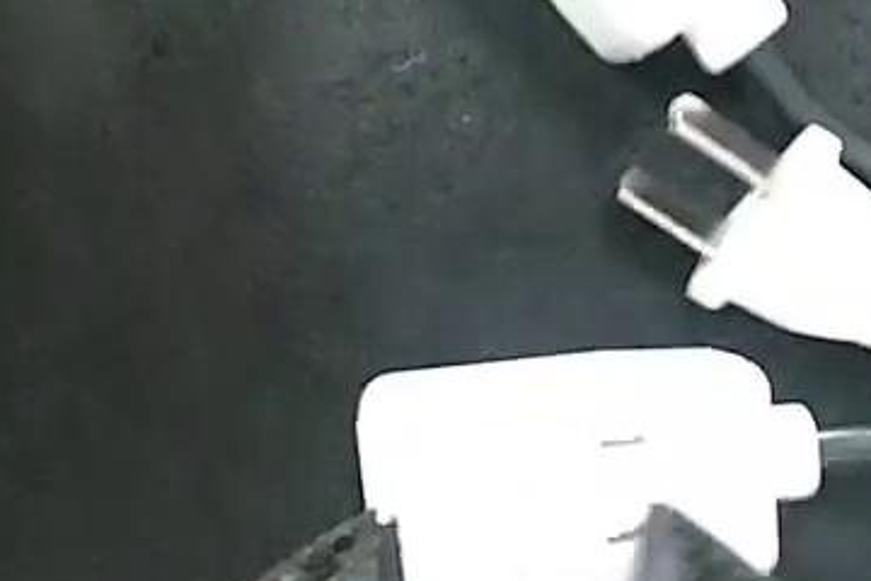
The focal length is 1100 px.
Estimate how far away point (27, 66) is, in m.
0.141
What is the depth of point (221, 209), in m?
0.143
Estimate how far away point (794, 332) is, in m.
0.149
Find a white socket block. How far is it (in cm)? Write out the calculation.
Position in the image: (567, 458)
Edge pixels: (397, 539), (807, 410)
Span in pixels = sqrt((807 - 397)^2 + (539 - 410)^2) = 430 px
Physical span ≈ 5.1 cm
Depth = focal length * physical span / span in pixels = 1100 * 5.1 / 430 = 13.0 cm
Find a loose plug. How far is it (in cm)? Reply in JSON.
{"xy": [809, 252], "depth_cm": 13.4}
